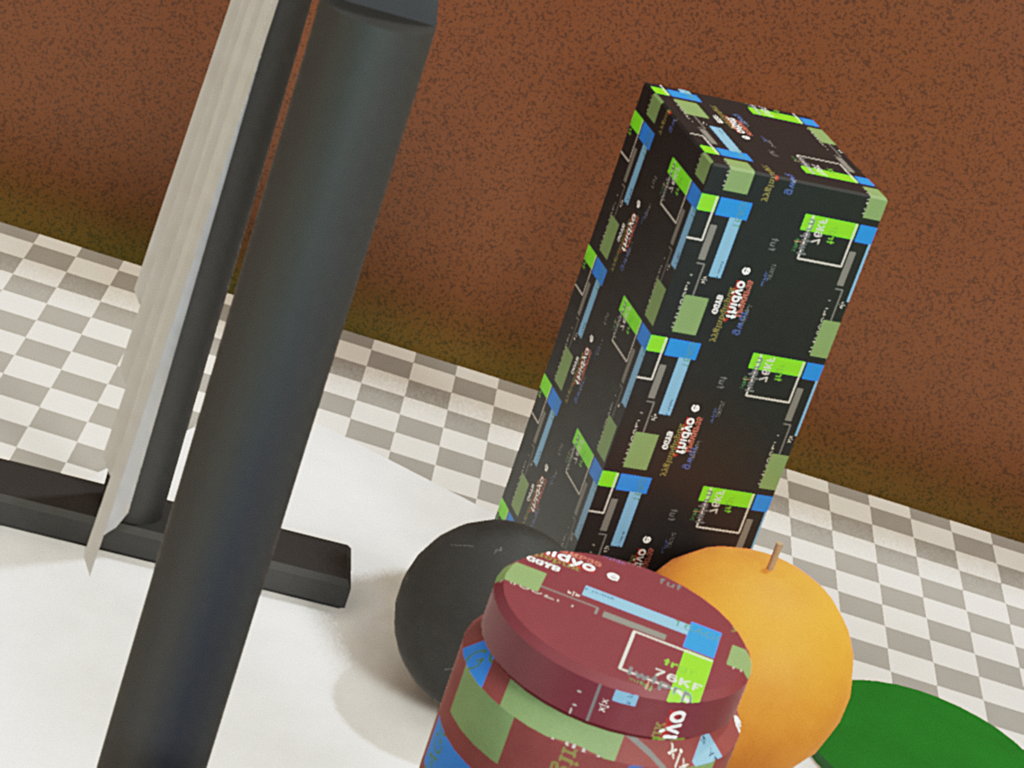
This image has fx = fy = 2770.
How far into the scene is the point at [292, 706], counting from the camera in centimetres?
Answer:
89.9 cm
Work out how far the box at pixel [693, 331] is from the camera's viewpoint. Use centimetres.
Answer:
92.9 cm
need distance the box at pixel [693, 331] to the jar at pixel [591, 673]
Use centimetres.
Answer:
25.5 cm
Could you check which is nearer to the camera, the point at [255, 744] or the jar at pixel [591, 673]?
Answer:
the jar at pixel [591, 673]
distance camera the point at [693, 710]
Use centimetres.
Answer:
70.0 cm
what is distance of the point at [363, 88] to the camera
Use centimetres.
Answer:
51.5 cm
